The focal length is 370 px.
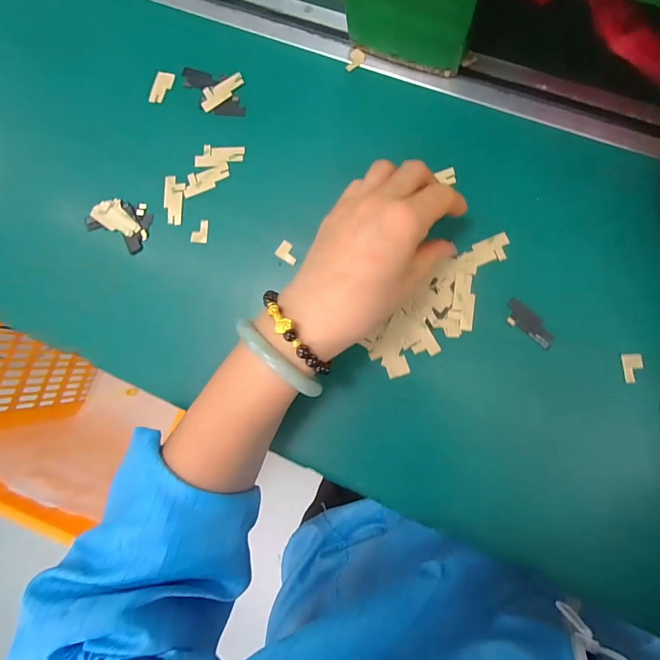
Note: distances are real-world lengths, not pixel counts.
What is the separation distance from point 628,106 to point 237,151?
0.981 ft

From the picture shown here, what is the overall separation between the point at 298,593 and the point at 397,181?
386mm

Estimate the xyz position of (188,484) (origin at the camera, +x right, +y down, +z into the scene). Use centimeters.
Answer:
(-7.8, 8.4, 21.8)

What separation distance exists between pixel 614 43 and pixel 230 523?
0.38m

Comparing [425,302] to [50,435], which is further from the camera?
[50,435]

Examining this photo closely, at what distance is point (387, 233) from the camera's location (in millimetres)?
188

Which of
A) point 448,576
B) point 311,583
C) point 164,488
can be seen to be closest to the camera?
point 164,488

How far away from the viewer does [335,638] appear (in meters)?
0.20

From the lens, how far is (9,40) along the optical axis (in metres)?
0.43

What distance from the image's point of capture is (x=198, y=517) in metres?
0.22

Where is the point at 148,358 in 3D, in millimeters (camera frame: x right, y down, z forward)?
(-322, 46, 687)

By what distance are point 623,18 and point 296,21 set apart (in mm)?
234

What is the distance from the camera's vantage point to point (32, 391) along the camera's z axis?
876mm

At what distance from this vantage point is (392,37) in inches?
10.03

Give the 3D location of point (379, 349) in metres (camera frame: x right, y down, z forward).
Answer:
(0.037, 0.012, 0.269)

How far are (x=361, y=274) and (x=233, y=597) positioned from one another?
21.8 cm

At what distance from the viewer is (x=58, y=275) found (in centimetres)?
50.7

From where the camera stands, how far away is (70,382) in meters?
0.98

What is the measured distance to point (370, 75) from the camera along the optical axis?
11.07 inches

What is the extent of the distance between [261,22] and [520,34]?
22.4cm

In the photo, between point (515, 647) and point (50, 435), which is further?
point (50, 435)

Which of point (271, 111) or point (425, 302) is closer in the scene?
point (425, 302)

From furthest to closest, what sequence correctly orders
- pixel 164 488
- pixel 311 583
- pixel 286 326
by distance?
pixel 311 583 > pixel 164 488 > pixel 286 326
